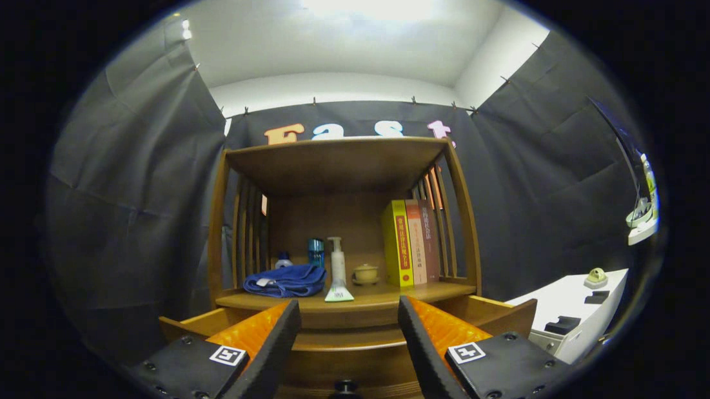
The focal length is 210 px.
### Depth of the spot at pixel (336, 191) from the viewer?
Somewhere near 74.8cm.

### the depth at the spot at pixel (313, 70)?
Close to 261.8cm.

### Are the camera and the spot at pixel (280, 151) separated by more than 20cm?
Yes

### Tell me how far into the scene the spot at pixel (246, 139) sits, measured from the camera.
Around 157.2cm.

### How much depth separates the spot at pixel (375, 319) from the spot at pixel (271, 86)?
The spot at pixel (271, 86) sits 197.4cm further back.

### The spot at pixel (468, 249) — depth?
The camera is 39.1cm from the spot at pixel (468, 249).

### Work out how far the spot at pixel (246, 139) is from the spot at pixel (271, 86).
Just about 148.4cm.

